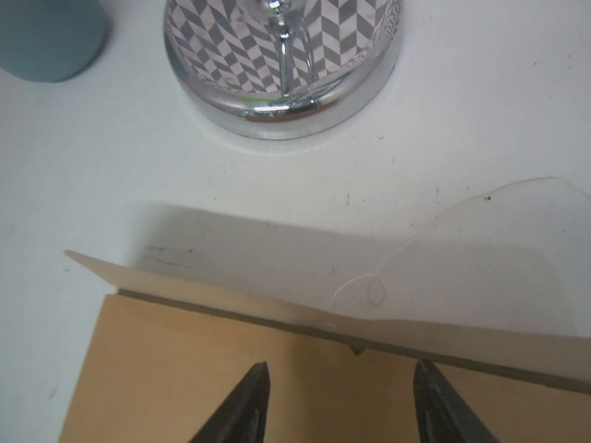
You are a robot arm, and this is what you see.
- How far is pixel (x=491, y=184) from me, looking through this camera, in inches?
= 5.0
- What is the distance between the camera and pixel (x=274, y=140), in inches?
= 6.0
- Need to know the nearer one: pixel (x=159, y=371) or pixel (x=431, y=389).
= pixel (x=431, y=389)
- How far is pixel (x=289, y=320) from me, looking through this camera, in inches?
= 5.0
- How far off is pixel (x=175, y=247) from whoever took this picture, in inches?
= 5.9
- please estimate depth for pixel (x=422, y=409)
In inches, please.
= 3.2
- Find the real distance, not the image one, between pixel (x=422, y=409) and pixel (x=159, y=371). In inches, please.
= 4.9
